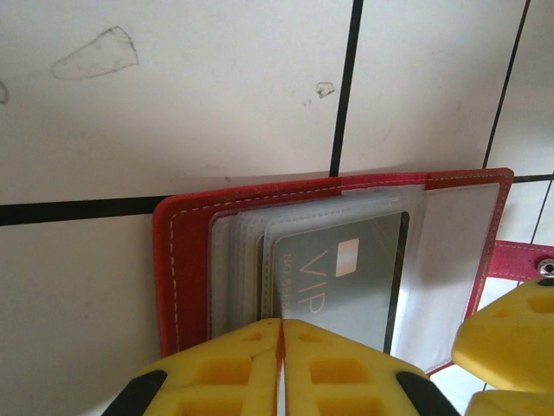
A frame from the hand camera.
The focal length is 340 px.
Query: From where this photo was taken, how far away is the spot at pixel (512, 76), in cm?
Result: 15.4 cm.
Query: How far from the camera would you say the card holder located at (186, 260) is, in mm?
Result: 80 mm.
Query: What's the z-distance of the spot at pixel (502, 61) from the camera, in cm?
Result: 14.6 cm.
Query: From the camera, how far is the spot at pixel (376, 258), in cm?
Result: 11.1 cm.
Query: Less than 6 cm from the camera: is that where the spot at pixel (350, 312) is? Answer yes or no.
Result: No.
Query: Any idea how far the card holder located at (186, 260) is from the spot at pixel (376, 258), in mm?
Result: 62 mm.
